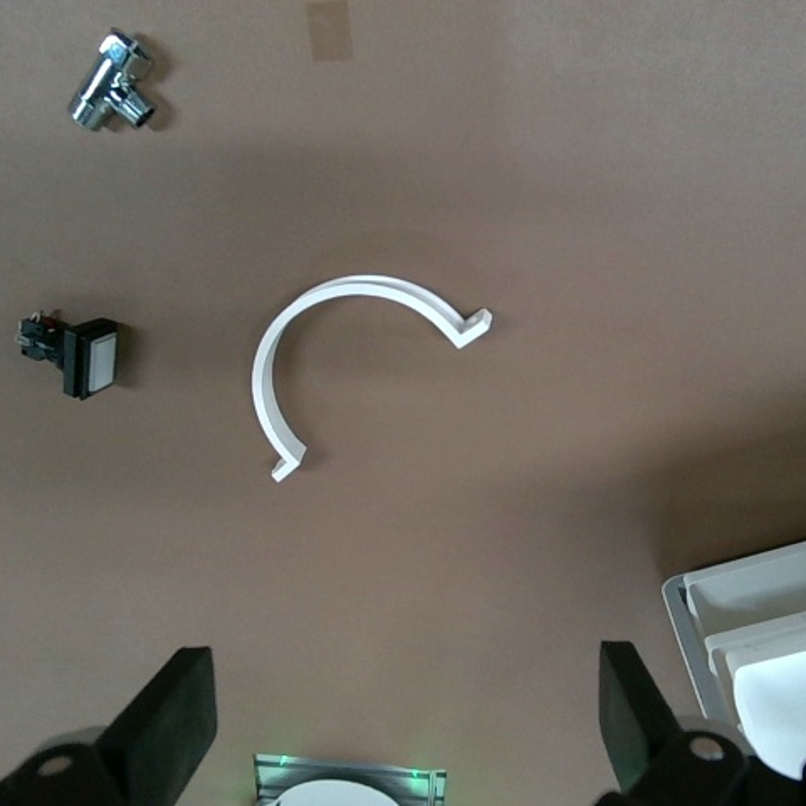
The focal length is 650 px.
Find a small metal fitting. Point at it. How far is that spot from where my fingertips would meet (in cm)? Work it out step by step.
Where the fingertips would meet: at (411, 656), depth ≈ 16.4 cm
Small metal fitting: at (116, 84), depth ≈ 37.4 cm
Ahead = object depth − fingertip depth = 37.4 − 16.4 = 21.0 cm
Right of the fingertips ≈ -18.4 cm
Down from the fingertips ≈ -25.1 cm
Distance = √(ahead² + right² + down²) = √(21.0² + (-18.4)² + (-25.1)²) = 37.5 cm
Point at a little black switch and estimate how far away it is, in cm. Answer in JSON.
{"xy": [78, 358], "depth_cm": 43.2}
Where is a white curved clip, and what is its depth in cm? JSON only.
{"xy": [267, 373], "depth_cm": 45.5}
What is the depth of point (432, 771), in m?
0.649
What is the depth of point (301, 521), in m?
0.519
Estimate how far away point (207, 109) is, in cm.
38.9
